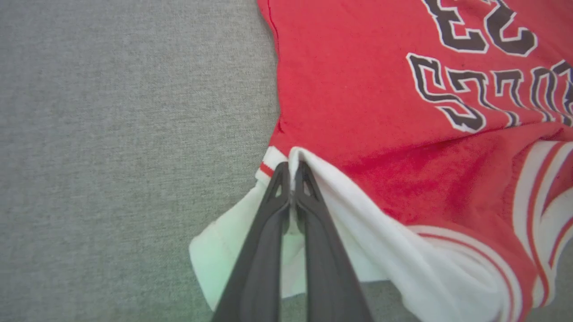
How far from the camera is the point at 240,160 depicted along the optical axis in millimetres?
117

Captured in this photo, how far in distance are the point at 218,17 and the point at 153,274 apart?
0.508 ft

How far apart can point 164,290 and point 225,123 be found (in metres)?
0.087

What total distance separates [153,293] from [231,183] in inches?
2.41

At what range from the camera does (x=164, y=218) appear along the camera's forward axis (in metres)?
0.106

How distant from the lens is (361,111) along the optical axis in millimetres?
128

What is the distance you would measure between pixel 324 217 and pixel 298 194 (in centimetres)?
1.4

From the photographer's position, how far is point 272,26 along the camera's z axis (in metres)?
0.141

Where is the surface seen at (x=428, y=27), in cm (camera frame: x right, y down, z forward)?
(10.6, -9.4, 15.8)

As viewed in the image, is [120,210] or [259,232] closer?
[259,232]

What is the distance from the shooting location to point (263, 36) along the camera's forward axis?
0.141 m

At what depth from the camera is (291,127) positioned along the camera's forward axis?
12.2 centimetres

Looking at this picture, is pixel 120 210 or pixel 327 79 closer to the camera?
pixel 120 210

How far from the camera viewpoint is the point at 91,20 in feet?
0.444

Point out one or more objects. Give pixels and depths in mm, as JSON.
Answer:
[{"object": "white sleeve", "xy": [224, 250], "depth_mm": 99}]

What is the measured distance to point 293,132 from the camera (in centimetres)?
12.1

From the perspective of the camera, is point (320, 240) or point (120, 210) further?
point (120, 210)

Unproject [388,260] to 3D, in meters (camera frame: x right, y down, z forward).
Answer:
(0.046, 0.049, 0.097)
